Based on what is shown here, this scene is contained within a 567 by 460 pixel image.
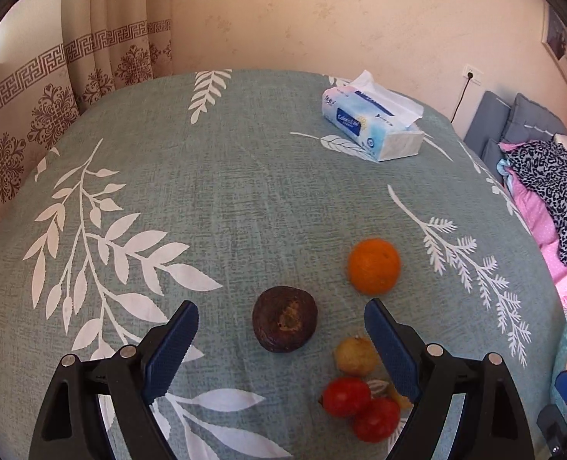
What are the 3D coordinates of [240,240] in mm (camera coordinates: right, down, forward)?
(-33, 8, 178)

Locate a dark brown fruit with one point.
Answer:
(284, 318)

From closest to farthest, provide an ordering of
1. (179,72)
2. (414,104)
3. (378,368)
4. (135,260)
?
1. (378,368)
2. (135,260)
3. (414,104)
4. (179,72)

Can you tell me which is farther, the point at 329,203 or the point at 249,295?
the point at 329,203

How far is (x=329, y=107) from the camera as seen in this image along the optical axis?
29.4 cm

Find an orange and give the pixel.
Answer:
(374, 265)

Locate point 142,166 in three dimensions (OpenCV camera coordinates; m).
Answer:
(-0.150, -0.070, 0.215)

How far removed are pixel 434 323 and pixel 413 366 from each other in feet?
0.391

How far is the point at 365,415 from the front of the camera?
9.5cm

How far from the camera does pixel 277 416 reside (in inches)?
4.23

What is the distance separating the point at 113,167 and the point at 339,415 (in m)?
0.304

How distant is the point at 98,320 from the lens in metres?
0.121

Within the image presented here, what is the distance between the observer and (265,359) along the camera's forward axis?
129 mm

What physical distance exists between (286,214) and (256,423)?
15.8 centimetres

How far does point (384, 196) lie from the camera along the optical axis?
226mm

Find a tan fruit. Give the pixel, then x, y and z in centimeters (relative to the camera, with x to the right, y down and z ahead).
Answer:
(355,356), at (4.1, 7.0, 11.5)

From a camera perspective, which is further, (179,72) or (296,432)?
(179,72)

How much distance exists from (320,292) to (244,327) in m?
0.058

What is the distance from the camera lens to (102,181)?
0.195m

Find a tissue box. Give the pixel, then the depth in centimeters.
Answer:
(372, 124), 24.2 centimeters

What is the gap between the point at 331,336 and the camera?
14.2cm
